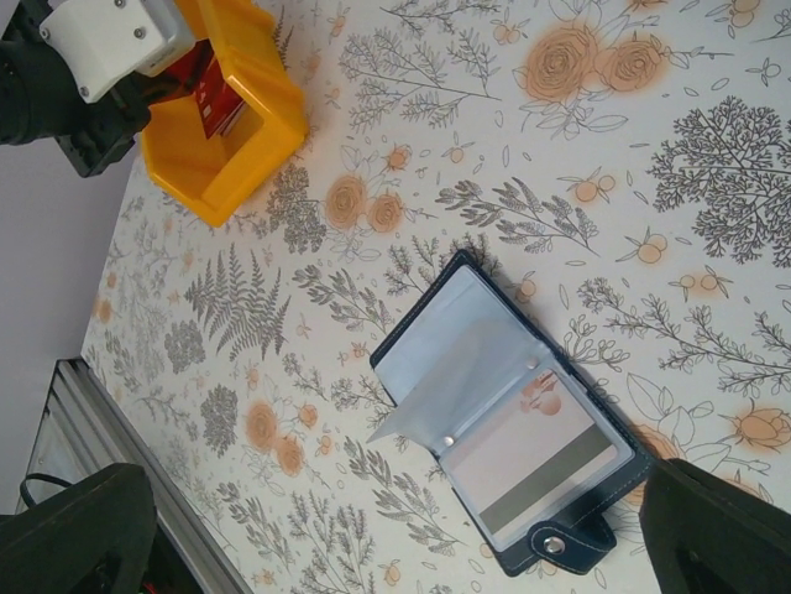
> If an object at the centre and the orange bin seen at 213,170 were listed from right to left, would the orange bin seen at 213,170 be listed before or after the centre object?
after
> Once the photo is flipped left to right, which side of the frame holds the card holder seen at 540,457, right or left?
left
